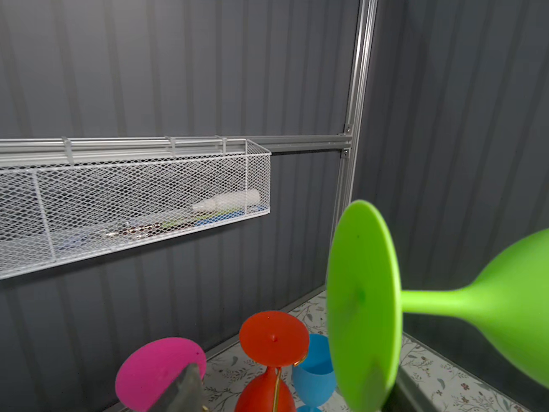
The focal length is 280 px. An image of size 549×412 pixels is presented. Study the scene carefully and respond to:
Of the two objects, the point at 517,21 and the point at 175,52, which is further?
the point at 517,21

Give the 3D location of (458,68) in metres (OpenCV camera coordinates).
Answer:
(0.402, -0.280, 0.604)

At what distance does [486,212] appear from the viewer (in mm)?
598

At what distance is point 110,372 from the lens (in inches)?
21.64

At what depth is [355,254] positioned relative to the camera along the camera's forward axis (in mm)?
113

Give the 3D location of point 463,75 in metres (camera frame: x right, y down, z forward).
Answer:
(0.411, -0.264, 0.598)

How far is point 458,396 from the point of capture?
0.565m

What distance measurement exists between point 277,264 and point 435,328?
45.8 centimetres

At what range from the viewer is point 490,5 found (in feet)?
1.793

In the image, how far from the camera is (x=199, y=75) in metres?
0.512

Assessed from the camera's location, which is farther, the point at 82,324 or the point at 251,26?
the point at 251,26

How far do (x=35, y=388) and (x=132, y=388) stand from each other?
1.232 feet

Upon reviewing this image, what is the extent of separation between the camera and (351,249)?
0.382ft

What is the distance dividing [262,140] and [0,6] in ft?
1.327

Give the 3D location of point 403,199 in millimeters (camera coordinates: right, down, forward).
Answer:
(351, -16, 743)

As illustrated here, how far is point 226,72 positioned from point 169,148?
0.177 metres

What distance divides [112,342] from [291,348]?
0.421 m

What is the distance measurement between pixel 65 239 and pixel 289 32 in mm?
544

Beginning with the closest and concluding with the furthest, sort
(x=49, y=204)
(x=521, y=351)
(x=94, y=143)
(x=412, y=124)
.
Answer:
(x=521, y=351), (x=49, y=204), (x=94, y=143), (x=412, y=124)

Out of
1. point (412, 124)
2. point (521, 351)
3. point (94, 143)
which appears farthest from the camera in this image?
point (412, 124)

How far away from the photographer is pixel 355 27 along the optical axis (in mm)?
743

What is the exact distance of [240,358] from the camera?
0.653 metres

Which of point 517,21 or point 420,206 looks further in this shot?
point 420,206
